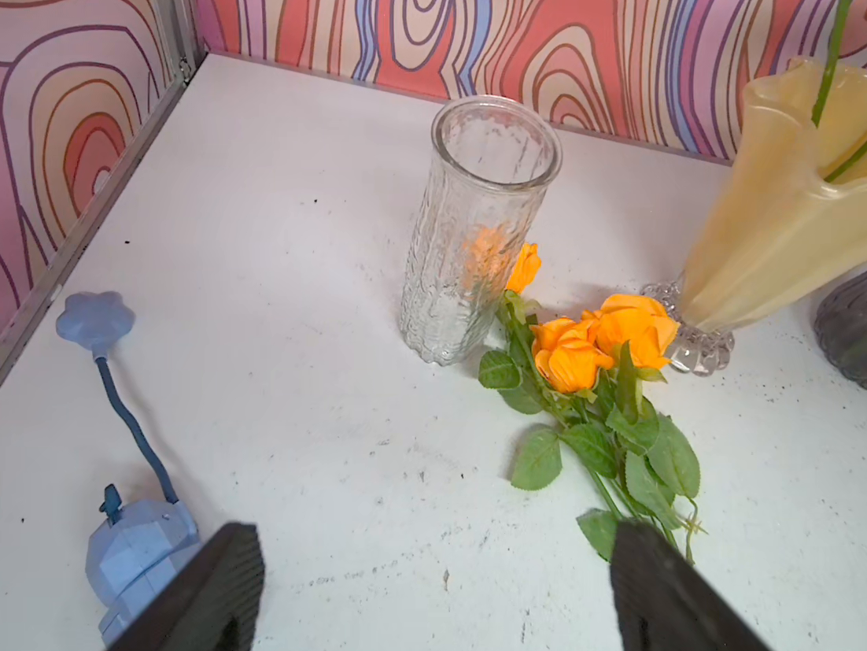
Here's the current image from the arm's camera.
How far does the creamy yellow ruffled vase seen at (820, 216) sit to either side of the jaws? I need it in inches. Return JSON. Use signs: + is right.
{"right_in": 8.9}
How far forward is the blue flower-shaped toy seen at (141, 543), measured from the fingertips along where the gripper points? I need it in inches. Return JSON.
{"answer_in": 4.9}
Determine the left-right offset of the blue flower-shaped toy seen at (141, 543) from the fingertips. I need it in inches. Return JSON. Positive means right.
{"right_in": -6.1}
